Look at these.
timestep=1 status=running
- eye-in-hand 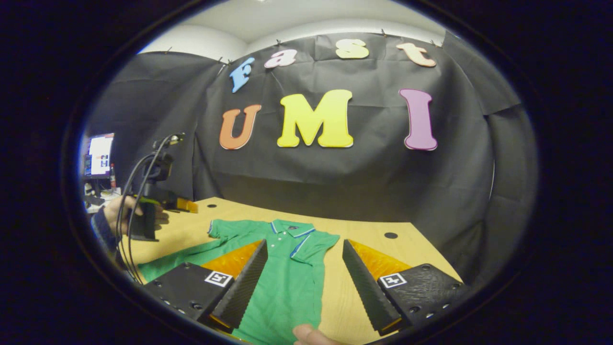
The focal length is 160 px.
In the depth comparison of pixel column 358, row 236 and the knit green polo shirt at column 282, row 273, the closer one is the knit green polo shirt at column 282, row 273.
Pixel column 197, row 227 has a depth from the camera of 462 mm.
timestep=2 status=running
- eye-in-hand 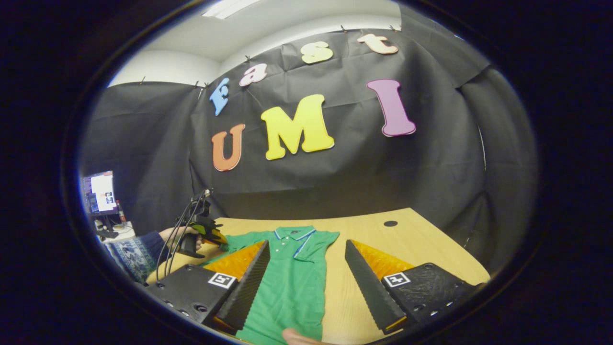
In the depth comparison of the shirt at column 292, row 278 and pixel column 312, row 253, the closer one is the shirt at column 292, row 278.
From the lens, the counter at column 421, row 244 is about 306 mm away.
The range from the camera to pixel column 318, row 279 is 284 mm.
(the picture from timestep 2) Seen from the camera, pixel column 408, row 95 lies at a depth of 484 mm.
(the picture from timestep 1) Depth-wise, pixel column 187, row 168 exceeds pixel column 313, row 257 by 449 mm.
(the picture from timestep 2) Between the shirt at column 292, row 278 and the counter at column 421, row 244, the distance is 371 mm.
